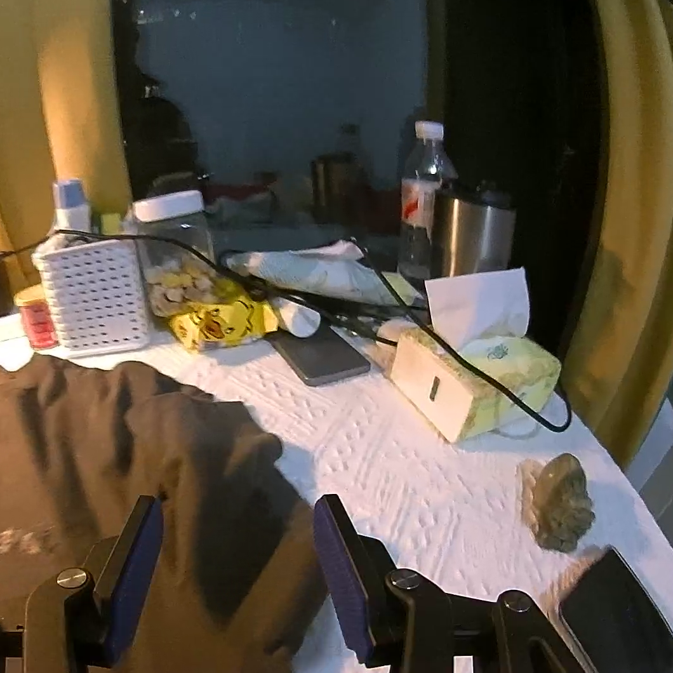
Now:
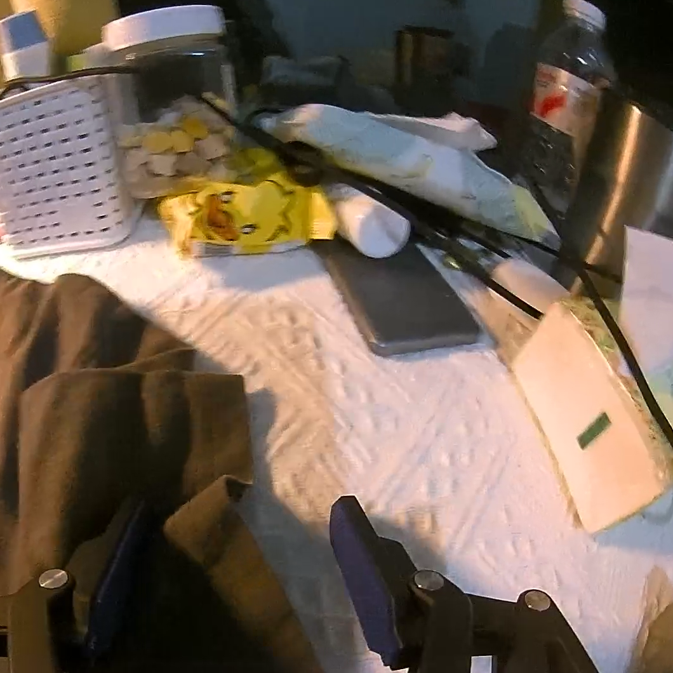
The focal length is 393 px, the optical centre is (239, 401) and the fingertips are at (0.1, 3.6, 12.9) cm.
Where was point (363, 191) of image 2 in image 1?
[291, 300]
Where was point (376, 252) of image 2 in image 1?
[303, 334]
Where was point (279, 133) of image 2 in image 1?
[239, 270]
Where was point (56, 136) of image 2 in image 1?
[108, 275]
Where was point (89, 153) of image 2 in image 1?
[129, 287]
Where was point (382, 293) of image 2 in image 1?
[310, 355]
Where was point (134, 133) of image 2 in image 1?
[156, 274]
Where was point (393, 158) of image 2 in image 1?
[306, 277]
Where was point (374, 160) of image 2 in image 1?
[296, 280]
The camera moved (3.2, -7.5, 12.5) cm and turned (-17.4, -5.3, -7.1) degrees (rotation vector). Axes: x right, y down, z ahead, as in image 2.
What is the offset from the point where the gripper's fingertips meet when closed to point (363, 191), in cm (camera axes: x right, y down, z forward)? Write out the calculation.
In image 1: (291, 300)
Lens distortion: too large to triangulate
Estimated depth ≈ 16.9 cm
Right of the camera ≈ 6.2 cm
Down from the camera ≈ -10.5 cm
Offset = (right, down, depth) − fingertips = (6.2, -10.5, 16.9) − (0.1, 3.6, 12.9) = (6.1, -14.1, 4.0) cm
Between the fingers? no
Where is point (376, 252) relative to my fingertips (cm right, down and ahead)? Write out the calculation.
In image 1: (303, 334)
Lens distortion: too large to triangulate
Estimated depth ≈ 18.4 cm
Right of the camera ≈ 7.1 cm
Down from the camera ≈ -7.7 cm
Offset = (right, down, depth) − fingertips = (7.1, -7.7, 18.4) − (0.1, 3.6, 12.9) = (7.0, -11.3, 5.5) cm
Between the fingers? no
